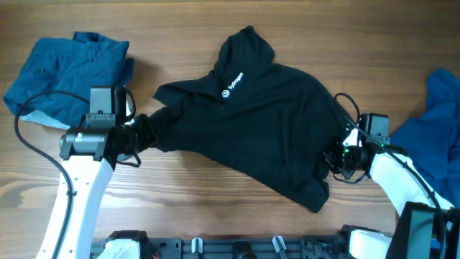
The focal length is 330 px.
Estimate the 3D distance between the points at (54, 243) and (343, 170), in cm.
64.3
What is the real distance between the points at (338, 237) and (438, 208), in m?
0.296
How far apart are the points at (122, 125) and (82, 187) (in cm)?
19.4
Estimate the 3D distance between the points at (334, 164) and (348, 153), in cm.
5.3
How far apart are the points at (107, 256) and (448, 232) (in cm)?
55.6
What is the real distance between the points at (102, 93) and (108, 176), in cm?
14.6
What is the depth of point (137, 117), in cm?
68.0
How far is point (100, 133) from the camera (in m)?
0.507
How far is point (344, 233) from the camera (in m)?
0.713
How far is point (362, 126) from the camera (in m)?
0.737
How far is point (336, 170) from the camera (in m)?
0.830
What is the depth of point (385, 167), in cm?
59.0
